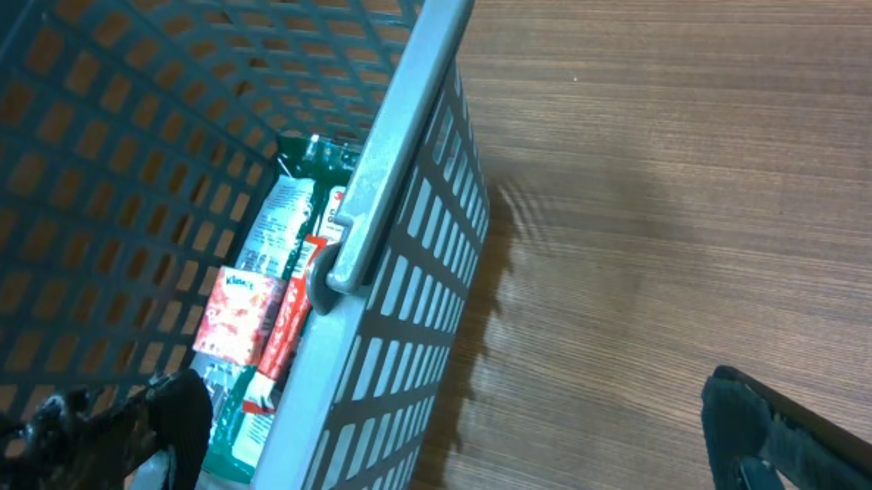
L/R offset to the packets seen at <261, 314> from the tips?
162 millimeters to the left.
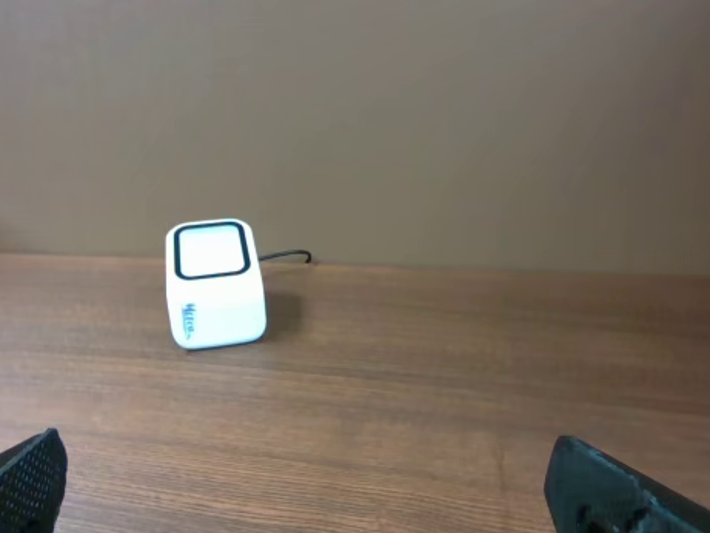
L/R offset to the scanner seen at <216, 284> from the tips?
84 millimeters to the left.
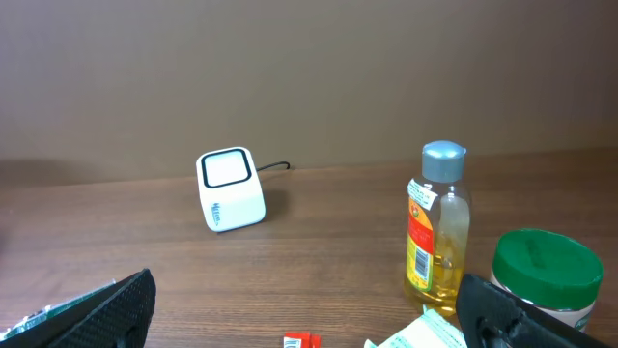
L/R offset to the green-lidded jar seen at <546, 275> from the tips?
162 millimeters to the right.
